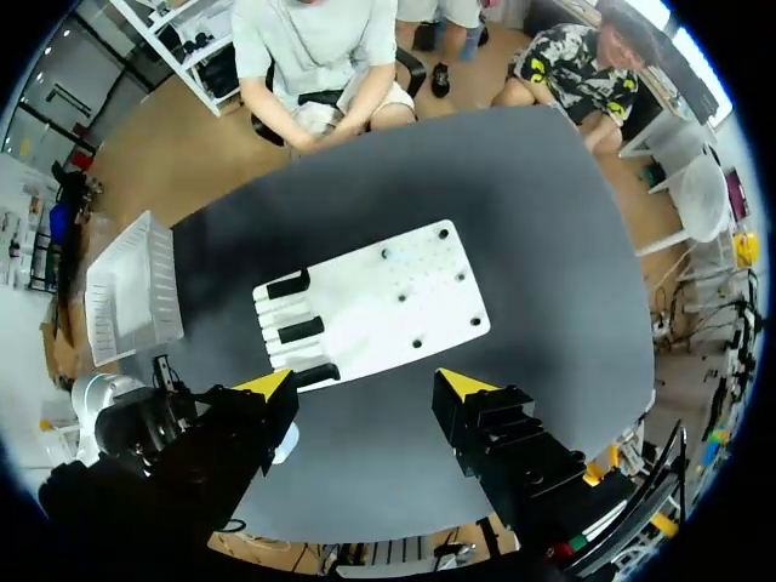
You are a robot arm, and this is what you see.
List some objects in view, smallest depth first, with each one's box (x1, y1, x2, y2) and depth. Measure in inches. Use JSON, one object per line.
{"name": "white plastic board", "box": [253, 221, 490, 392], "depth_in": 12.8}
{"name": "black office chair", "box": [251, 48, 427, 147], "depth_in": 23.8}
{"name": "black shoe", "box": [432, 63, 450, 98], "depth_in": 43.9}

